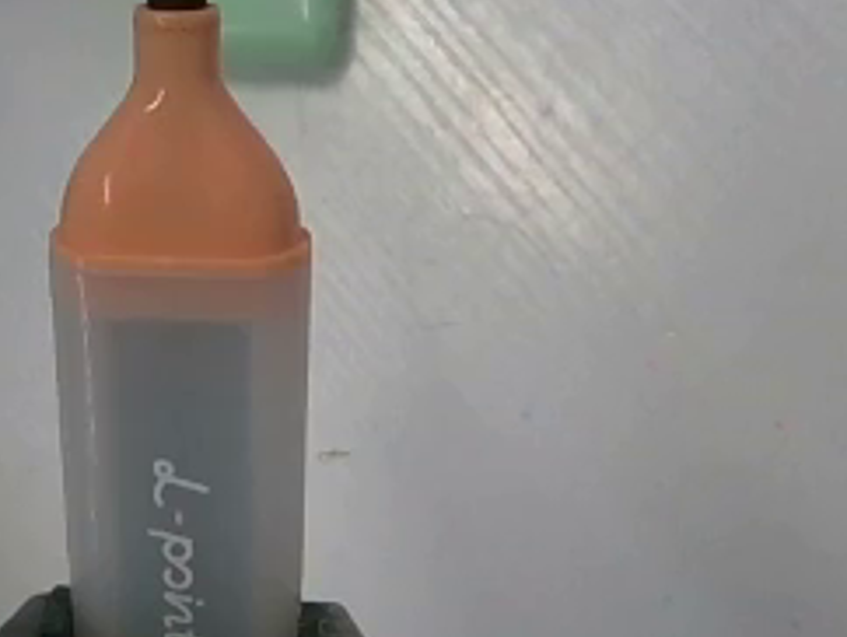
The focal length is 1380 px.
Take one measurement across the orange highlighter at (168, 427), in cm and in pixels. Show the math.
Actual size ≈ 2.3 cm
Edges: (61, 427), (302, 427)
Apparent size = 302 - 61 = 241 px
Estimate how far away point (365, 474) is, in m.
0.293
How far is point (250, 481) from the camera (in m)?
0.128
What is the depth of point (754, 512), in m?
0.275
